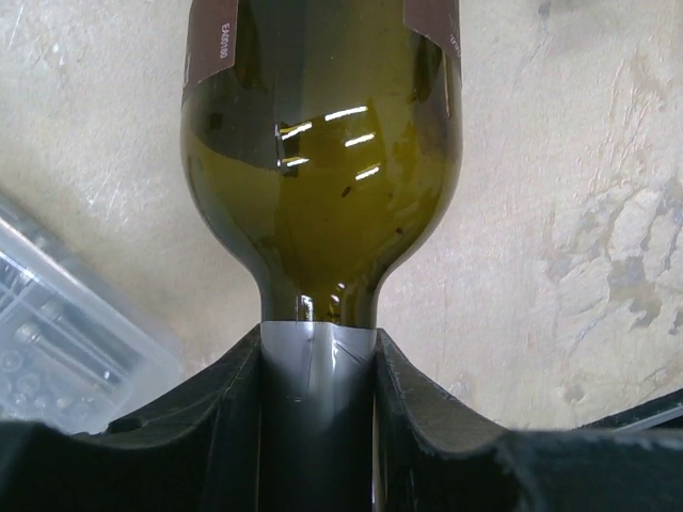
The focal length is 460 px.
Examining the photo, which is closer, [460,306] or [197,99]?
[197,99]

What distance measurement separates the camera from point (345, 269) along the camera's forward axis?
0.340 feet

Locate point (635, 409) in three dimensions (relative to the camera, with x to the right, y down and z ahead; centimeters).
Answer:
(18.4, 9.6, 28.3)

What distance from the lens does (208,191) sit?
0.10 metres

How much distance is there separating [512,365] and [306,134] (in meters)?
0.21

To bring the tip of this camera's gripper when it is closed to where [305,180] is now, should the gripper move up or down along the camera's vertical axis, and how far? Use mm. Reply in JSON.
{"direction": "up", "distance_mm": 41}

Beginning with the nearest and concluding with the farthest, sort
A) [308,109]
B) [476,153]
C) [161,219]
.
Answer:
[308,109]
[161,219]
[476,153]

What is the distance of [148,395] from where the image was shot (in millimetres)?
212

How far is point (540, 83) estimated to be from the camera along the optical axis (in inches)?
9.07

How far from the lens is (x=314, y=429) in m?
0.10

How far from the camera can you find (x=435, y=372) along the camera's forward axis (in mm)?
252

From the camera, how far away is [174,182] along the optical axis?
209mm

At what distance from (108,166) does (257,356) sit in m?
0.14

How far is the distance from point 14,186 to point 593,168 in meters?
0.28

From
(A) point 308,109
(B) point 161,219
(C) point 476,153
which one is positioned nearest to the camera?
(A) point 308,109

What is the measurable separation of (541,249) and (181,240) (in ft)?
0.61

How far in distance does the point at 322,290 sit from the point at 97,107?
153mm

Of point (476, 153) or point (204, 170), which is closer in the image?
point (204, 170)

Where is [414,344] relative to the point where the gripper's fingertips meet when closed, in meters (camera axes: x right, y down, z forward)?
(0.045, 0.022, 0.098)

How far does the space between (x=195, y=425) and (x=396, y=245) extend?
57 millimetres

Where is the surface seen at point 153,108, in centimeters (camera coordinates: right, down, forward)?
(-8.2, -6.4, 20.1)

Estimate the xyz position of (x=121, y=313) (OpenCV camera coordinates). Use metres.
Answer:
(-0.090, 0.023, 0.188)

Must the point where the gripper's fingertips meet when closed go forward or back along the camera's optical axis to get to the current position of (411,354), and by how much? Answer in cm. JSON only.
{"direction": "forward", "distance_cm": 9.9}

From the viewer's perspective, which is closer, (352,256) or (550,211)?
(352,256)

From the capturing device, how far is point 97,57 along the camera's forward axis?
0.19 meters

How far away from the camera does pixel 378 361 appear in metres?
0.11

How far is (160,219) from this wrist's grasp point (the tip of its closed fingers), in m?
0.11
